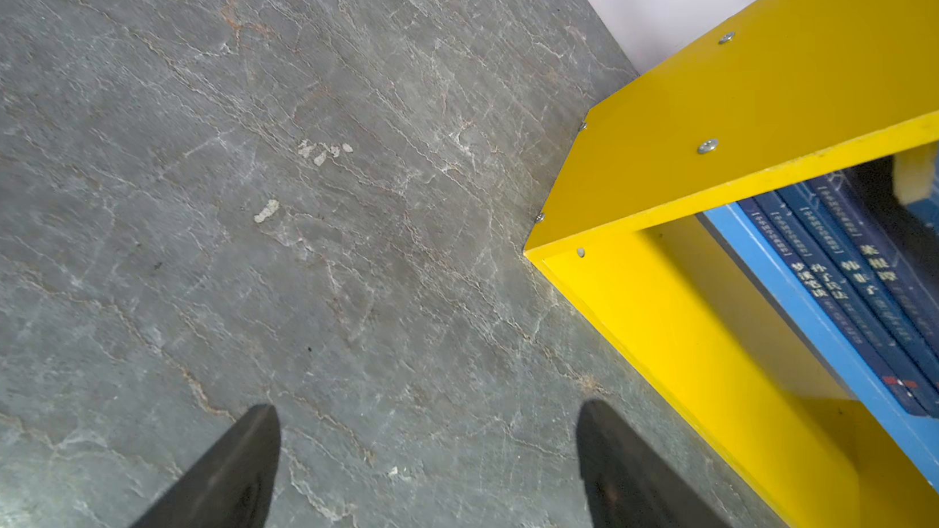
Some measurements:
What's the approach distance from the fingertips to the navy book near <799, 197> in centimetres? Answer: 10.3
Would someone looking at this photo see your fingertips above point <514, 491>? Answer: yes
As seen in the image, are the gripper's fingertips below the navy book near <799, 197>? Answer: yes
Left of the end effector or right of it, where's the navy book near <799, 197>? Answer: right
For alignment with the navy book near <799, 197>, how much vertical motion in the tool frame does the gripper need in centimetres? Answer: up by 1.0
